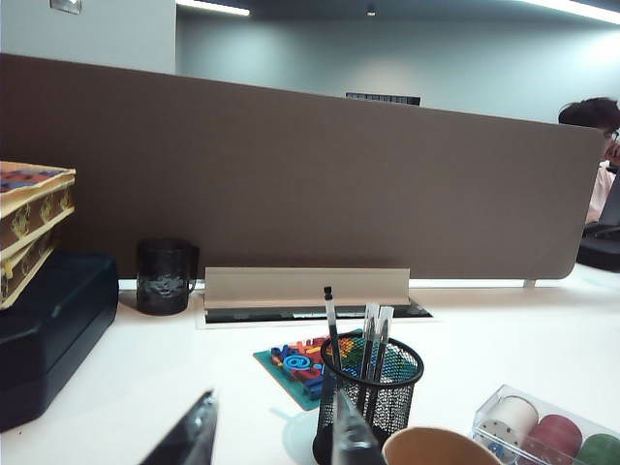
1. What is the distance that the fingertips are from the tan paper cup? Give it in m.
About 0.243 m.
